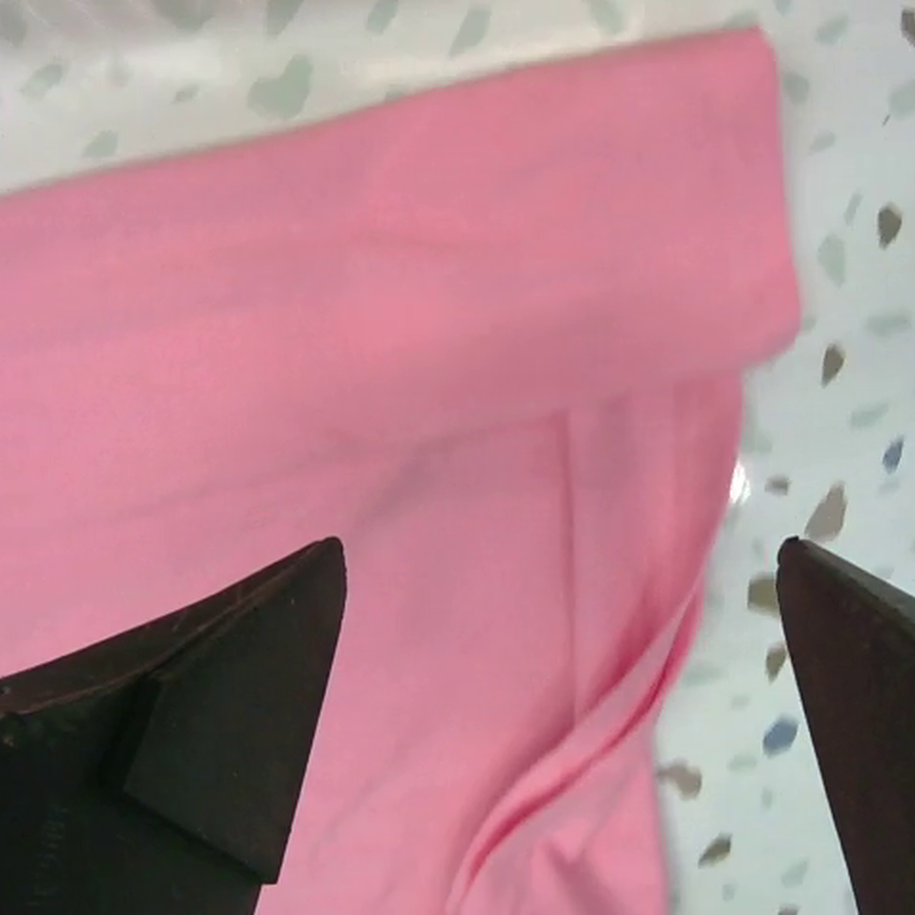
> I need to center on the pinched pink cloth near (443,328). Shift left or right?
left
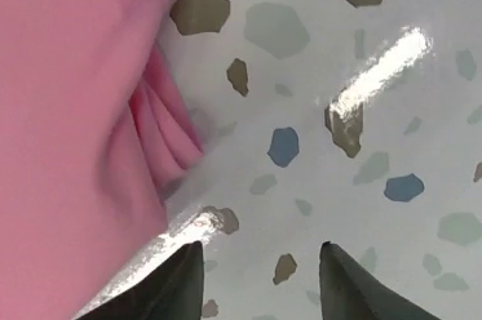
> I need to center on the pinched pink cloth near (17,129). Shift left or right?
left
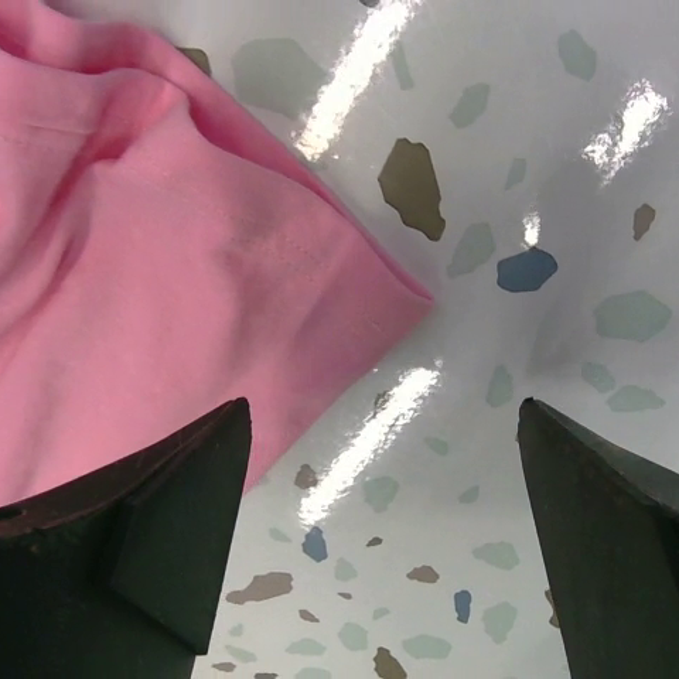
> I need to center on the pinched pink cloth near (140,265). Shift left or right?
left
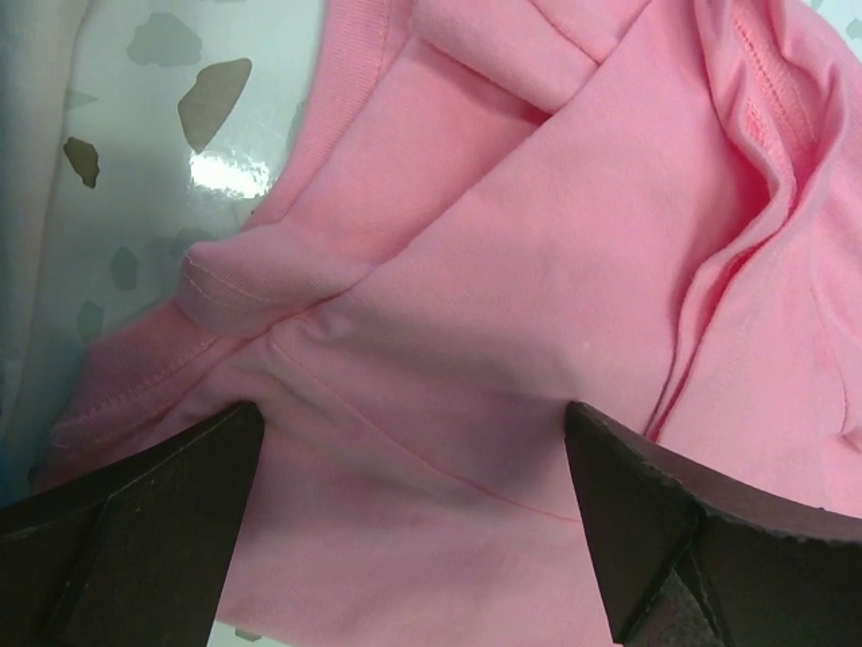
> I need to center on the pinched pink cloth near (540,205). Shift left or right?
right
